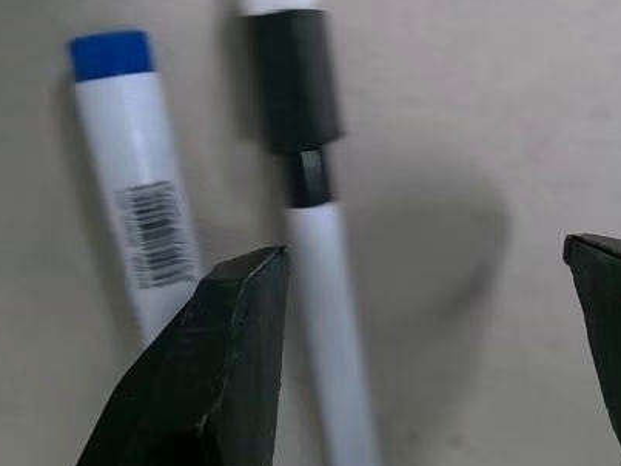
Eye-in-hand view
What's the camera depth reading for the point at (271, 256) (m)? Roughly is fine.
about 0.11 m
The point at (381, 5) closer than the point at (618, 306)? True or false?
false
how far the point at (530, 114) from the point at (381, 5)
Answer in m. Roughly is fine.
about 0.04 m
